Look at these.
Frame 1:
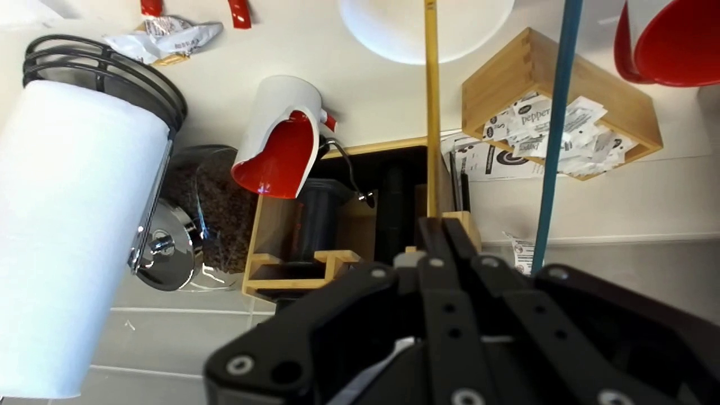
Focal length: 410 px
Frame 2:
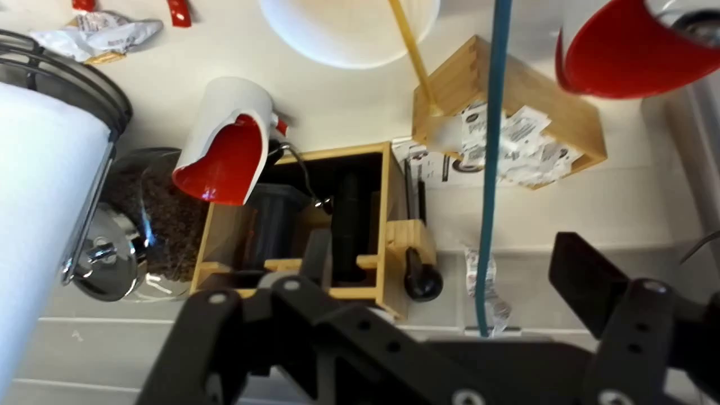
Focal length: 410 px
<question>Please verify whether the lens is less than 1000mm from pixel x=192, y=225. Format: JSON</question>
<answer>{"estimate": true}</answer>
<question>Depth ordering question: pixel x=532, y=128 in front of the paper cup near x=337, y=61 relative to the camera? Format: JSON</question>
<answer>{"estimate": false}</answer>
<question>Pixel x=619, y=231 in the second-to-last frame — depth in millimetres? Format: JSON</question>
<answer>{"estimate_mm": 532}</answer>
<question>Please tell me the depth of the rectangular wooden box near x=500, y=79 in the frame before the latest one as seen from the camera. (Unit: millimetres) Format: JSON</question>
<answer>{"estimate_mm": 377}</answer>
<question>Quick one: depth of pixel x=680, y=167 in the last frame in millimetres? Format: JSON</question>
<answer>{"estimate_mm": 344}</answer>
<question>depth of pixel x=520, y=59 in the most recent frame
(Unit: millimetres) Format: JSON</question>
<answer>{"estimate_mm": 380}</answer>
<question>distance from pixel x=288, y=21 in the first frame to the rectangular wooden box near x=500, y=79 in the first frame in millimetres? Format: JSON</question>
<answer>{"estimate_mm": 199}</answer>
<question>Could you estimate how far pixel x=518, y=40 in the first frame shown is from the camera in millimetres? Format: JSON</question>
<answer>{"estimate_mm": 366}</answer>
